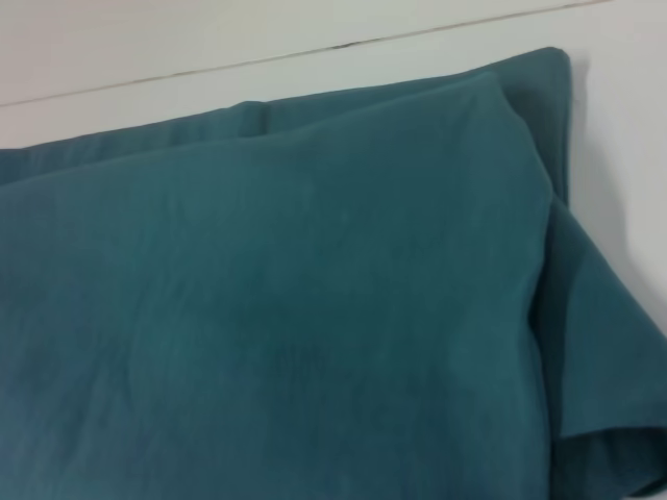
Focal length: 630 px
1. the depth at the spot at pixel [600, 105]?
0.261 meters
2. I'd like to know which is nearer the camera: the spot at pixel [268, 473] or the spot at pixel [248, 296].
the spot at pixel [268, 473]
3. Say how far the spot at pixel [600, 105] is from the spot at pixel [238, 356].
0.183 meters
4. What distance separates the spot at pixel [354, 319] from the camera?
0.255 meters
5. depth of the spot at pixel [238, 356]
0.269 meters
